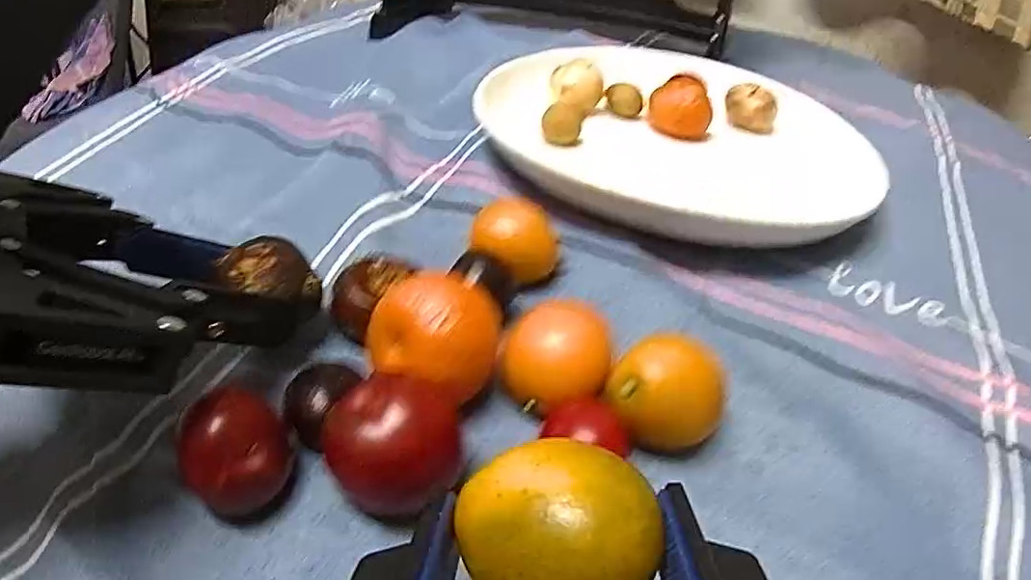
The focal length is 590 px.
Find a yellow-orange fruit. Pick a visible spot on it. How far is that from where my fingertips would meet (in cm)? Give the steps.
Where the fingertips would meet: pixel (565, 514), depth: about 12.9 cm
Yellow-orange fruit: pixel (560, 533), depth: about 9.8 cm
Forward = object depth - fingertip depth = 9.8 - 12.9 = -3.1 cm
Right of the fingertips: about -0.1 cm
Down from the fingertips: about -0.6 cm
Total distance = sqrt(forward^2 + right^2 + down^2) = sqrt((-3.1)^2 + (-0.1)^2 + (-0.6)^2) = 3.2 cm
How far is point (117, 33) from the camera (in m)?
1.32
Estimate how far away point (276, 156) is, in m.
0.33
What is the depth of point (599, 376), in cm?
19.1
